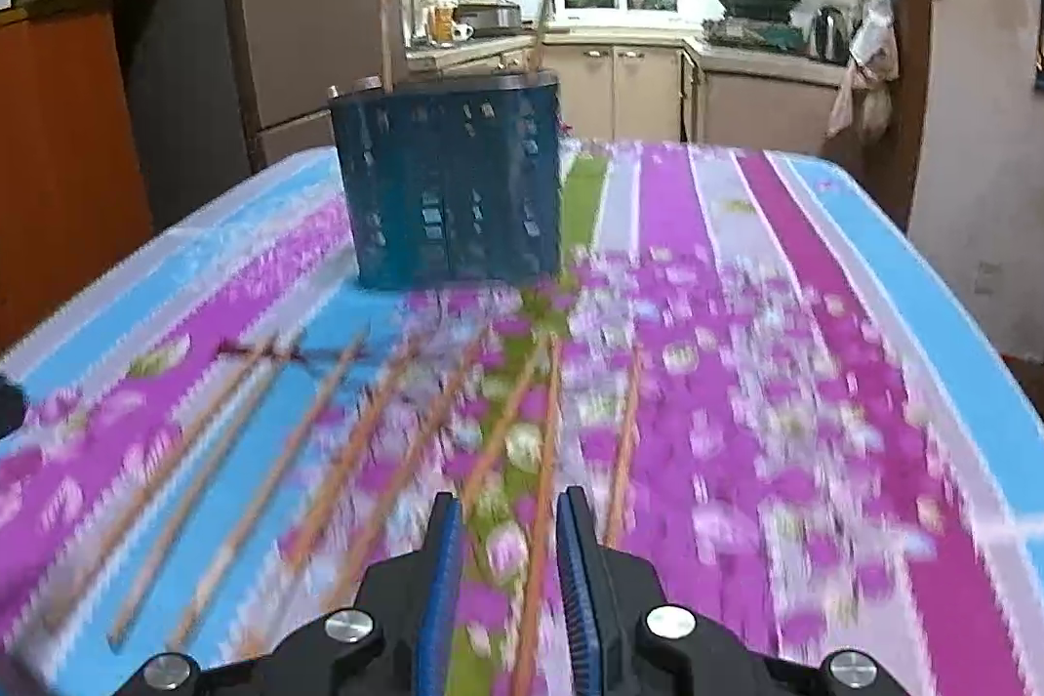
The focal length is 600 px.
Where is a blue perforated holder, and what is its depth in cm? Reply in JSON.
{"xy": [449, 165], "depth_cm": 36.0}
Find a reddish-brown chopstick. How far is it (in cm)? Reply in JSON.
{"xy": [525, 659], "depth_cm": 18.6}
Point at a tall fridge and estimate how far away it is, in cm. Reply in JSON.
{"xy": [226, 51], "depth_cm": 86.3}
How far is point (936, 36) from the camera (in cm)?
102.2
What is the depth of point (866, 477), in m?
0.241
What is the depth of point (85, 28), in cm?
72.5
